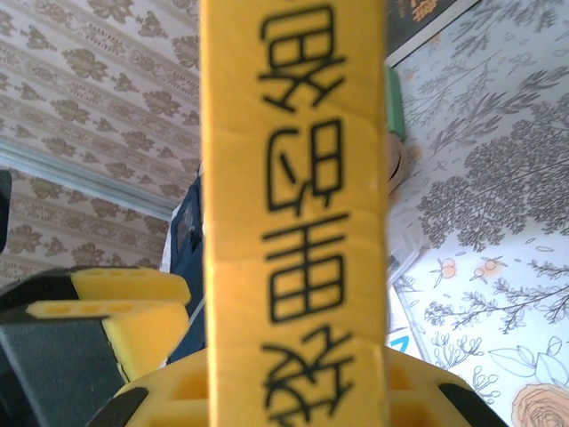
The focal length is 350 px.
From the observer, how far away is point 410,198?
1.013 feet

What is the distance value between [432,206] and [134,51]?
20.69 inches

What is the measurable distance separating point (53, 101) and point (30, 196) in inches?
10.21

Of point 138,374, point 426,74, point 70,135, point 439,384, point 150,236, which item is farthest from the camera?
point 150,236

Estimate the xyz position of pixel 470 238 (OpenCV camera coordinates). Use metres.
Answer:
(0.134, 0.019, 0.252)

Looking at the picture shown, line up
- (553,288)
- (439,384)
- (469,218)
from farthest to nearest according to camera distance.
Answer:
(469,218)
(553,288)
(439,384)

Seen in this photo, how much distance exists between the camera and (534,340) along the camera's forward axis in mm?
201

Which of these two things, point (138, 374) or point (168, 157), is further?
point (168, 157)

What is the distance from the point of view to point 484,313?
227 mm

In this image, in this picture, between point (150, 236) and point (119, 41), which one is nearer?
point (119, 41)

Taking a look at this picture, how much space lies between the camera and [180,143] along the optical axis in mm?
753

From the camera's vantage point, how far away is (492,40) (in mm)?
295

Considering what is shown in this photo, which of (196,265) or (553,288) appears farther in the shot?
(196,265)

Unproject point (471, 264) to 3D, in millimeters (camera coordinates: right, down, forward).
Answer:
(131, 37, 245)

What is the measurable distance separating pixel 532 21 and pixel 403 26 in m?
0.139

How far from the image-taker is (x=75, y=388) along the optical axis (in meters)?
0.132

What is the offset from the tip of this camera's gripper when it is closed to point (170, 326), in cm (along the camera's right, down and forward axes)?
(-5.3, 1.5, 6.1)

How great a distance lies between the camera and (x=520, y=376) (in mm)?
200

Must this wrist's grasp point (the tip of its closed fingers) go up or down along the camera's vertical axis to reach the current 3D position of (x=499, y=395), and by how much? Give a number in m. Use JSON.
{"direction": "down", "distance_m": 0.073}

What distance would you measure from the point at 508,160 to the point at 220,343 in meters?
0.269

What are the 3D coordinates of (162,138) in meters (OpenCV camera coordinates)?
(-0.268, -0.160, 0.742)

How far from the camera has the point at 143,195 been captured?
0.932m

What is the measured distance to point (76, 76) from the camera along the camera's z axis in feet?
1.998

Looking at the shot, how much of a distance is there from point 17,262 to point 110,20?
0.550 m

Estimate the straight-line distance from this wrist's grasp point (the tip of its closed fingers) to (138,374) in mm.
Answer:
81

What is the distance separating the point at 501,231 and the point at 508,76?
5.08 inches

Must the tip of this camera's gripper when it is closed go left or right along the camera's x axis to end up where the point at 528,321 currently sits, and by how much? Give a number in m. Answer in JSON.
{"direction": "right", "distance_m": 0.144}
